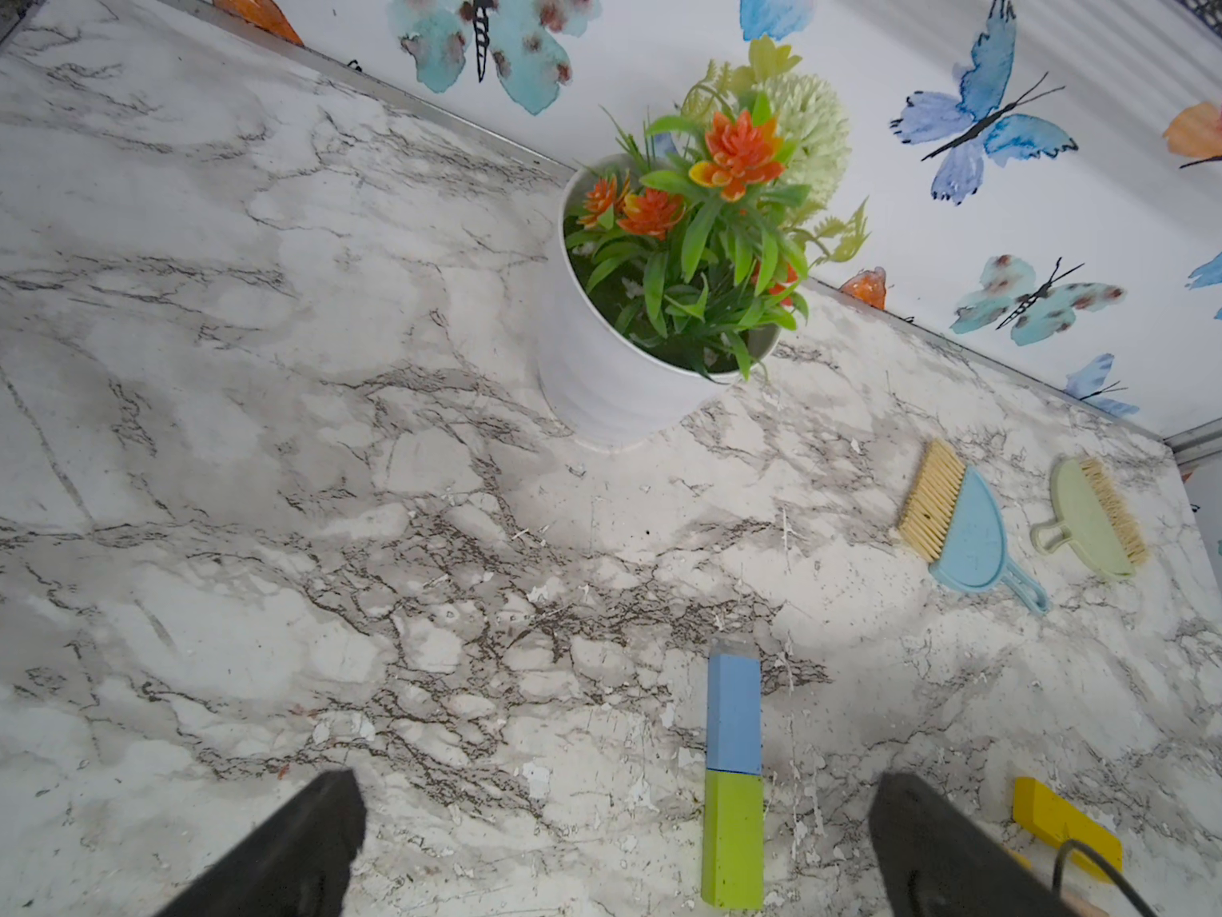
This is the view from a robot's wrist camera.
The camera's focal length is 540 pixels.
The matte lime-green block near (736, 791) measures 33 millimetres across.
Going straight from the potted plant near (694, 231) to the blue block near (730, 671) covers 233 millimetres.
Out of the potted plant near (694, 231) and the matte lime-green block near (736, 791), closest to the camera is the potted plant.
